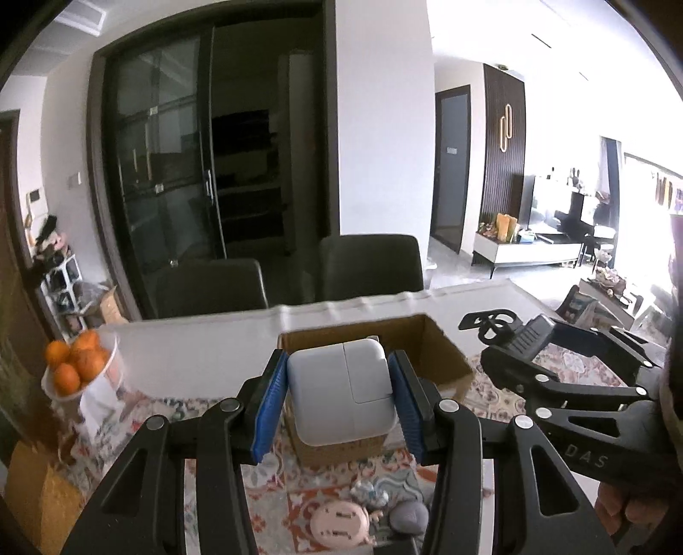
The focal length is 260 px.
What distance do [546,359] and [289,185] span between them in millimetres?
1607

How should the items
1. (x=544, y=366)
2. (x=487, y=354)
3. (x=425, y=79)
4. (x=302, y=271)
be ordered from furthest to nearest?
(x=302, y=271)
(x=425, y=79)
(x=544, y=366)
(x=487, y=354)

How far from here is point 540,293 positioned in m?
2.110

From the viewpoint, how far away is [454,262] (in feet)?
9.395

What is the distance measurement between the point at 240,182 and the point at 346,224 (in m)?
1.643

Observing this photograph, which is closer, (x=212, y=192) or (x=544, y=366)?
(x=544, y=366)

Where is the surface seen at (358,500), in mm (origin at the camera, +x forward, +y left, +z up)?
(277, -27, -291)

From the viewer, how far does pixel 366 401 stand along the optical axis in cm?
10.3

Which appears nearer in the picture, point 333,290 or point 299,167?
point 333,290

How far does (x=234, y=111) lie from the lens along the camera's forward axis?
2031 millimetres

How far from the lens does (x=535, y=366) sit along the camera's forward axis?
103 millimetres

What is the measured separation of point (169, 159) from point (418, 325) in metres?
1.619

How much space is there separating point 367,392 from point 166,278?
811 mm

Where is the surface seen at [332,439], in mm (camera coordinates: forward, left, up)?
(100, 2, -64)

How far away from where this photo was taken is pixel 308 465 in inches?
12.57

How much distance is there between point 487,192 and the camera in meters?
2.394

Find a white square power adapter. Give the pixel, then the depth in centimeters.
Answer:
(342, 395), 10.3 centimeters

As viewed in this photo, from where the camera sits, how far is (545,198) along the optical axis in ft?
8.037

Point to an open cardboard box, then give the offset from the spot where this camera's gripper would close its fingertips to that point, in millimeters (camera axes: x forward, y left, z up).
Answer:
(444, 359), offset (226, -157, -67)
